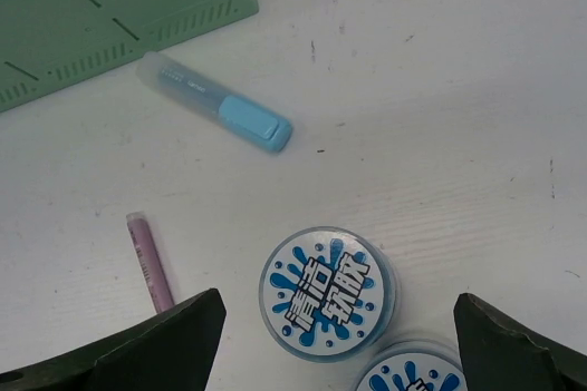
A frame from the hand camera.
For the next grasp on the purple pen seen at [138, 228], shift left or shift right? left
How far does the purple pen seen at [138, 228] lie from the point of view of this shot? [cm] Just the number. 28.9
